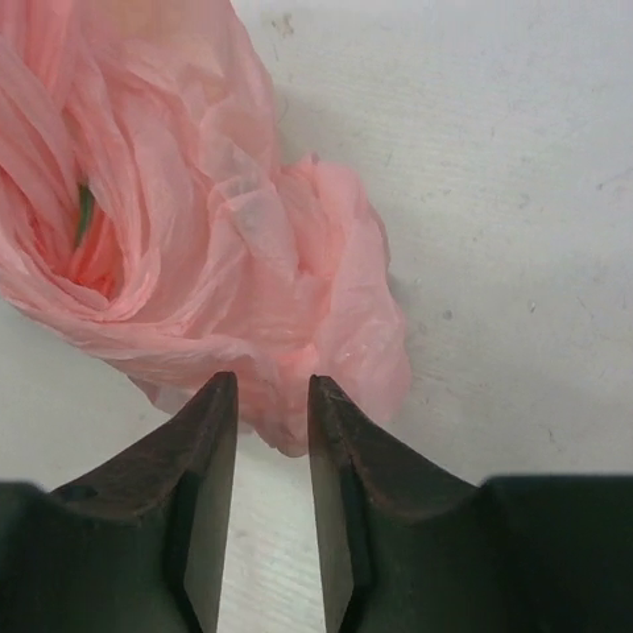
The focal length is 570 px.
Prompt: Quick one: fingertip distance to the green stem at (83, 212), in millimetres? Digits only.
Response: 76

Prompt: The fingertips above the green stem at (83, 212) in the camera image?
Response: no

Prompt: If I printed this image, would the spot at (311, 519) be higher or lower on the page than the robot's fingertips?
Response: lower

